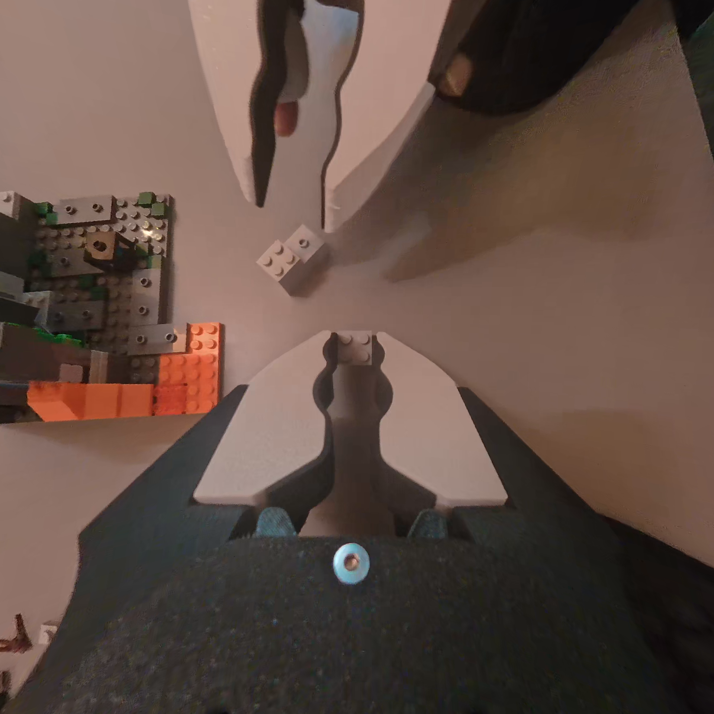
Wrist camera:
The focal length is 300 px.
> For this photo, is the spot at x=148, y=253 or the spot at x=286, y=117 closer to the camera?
The spot at x=286, y=117.
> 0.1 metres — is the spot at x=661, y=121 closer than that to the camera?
No.
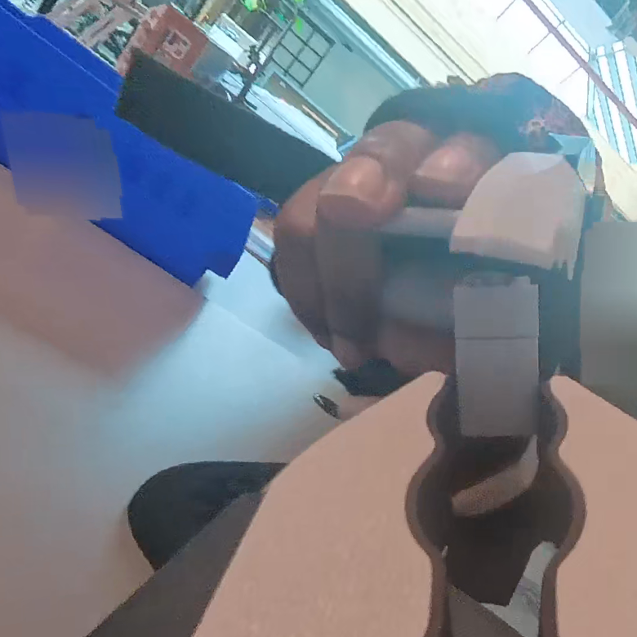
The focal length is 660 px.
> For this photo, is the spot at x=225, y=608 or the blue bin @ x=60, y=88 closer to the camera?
The spot at x=225, y=608.
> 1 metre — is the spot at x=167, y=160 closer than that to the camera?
Yes.
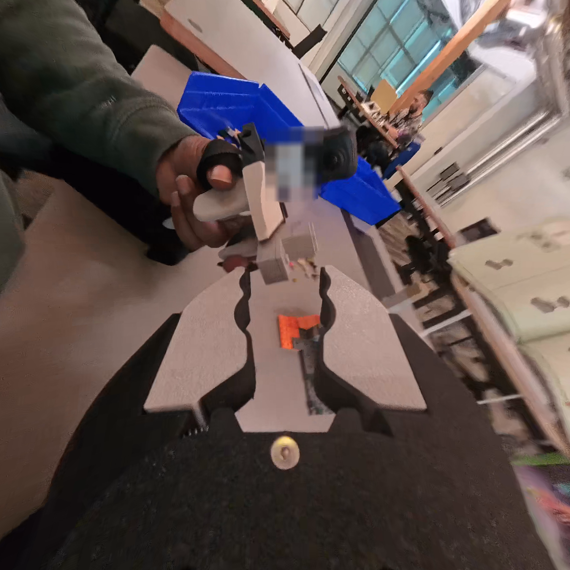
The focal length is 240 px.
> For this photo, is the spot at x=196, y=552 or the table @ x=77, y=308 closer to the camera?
The spot at x=196, y=552.
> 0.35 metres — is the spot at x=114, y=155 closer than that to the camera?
Yes.
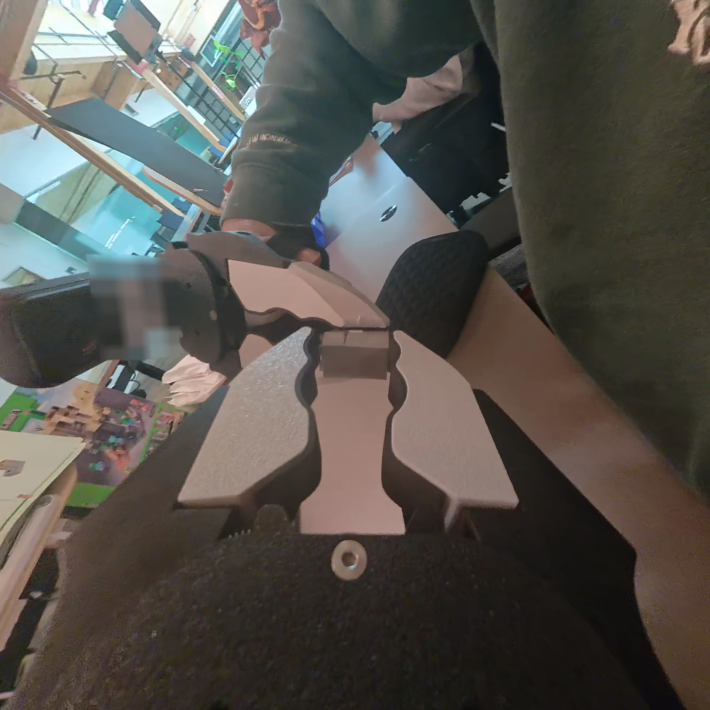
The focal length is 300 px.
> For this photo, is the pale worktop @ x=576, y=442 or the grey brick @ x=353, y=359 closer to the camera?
The grey brick.
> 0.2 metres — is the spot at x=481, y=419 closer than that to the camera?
Yes.
